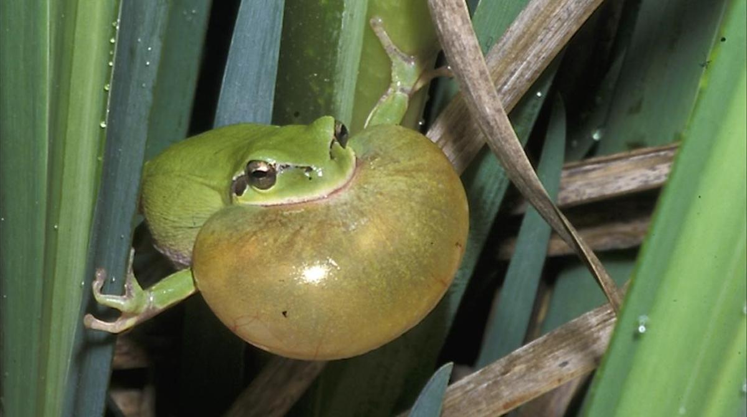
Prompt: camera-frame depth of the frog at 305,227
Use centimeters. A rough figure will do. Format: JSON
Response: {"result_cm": 15}

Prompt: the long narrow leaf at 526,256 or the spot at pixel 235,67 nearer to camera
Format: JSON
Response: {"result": "spot at pixel 235,67"}

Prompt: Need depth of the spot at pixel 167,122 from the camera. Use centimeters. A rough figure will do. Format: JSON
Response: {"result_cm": 18}

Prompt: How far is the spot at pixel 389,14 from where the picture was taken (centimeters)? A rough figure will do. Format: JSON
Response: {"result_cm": 16}

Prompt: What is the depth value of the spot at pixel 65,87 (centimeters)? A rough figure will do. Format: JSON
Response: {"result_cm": 14}

